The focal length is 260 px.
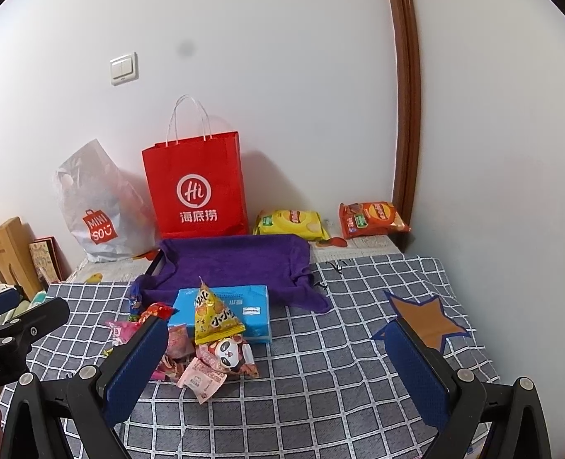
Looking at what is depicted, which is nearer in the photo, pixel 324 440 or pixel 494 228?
pixel 324 440

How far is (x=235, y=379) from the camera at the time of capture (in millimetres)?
311

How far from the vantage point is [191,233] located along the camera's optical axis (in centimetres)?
61.9

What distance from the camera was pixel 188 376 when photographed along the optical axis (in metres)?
0.292

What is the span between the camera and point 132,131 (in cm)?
60.3

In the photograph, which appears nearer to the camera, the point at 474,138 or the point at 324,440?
the point at 324,440

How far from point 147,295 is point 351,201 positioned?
613 millimetres

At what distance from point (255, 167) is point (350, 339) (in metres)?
0.510

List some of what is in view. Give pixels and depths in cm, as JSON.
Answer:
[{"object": "tray", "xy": [229, 266], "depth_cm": 55.5}, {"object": "yellow triangular packet", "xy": [213, 315], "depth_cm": 31.4}, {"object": "panda packet", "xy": [228, 350], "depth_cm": 30.4}]

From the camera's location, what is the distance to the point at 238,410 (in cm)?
26.2

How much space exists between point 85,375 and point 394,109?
2.689ft

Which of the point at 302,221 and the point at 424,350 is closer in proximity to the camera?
the point at 424,350

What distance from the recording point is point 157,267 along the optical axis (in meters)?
0.535

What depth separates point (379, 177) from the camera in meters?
0.738

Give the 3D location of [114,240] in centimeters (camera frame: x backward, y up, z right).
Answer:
(-55.4, -2.1, -43.0)

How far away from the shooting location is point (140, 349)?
7.6 cm

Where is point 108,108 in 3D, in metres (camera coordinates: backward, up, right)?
(-0.557, 0.364, -0.502)

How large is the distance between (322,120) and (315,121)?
0.019 metres
